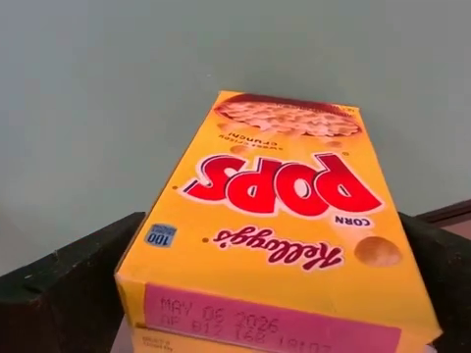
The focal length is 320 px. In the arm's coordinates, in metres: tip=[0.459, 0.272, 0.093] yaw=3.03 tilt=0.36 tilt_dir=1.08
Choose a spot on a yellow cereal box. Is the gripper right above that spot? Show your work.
Yellow cereal box: pixel (267, 268)
Where the gripper would land: (283, 111)
Error right in the picture ≈ 0.000 m
Error up in the picture ≈ 0.021 m (measured parallel to the ground, though from here the point appears below the landing spot)
Picture right, in the arm's axes = (cos(yaw), sin(yaw)) = (cos(3.03), sin(3.03)) = (-0.994, 0.111)
Picture up, in the arm's axes = (-sin(yaw), cos(yaw)) = (-0.111, -0.994)
Move = error right * picture right + error up * picture up = 0.000 * (-0.994, 0.111) + 0.021 * (-0.111, -0.994) = (-0.002, -0.021) m
New position = tip + move = (0.459, 0.272) + (-0.002, -0.021) = (0.457, 0.251) m
Distance to move = sqrt((-0.002)^2 + (-0.021)^2) = 0.021 m
Lined up (within 0.02 m)? 0.021 >= 0.02, so no
